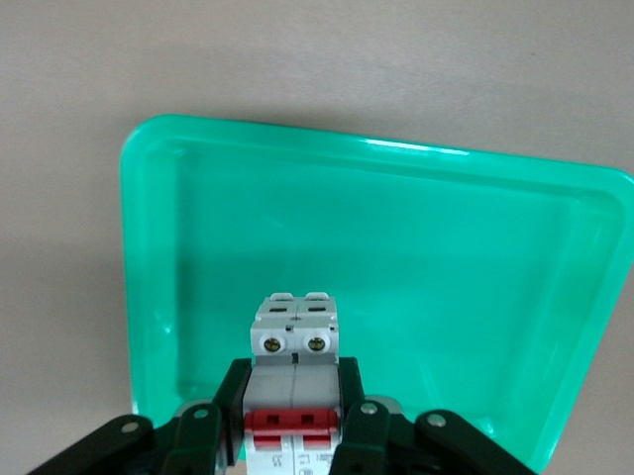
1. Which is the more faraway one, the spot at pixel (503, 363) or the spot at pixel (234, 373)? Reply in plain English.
The spot at pixel (503, 363) sits farther back.
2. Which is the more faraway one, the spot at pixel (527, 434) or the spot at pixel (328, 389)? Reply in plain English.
The spot at pixel (527, 434) sits farther back.
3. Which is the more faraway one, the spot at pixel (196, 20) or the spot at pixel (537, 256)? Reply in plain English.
The spot at pixel (537, 256) sits farther back.
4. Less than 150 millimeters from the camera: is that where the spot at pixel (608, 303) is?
no
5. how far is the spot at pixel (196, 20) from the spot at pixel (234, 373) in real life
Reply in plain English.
I get 210 millimeters.
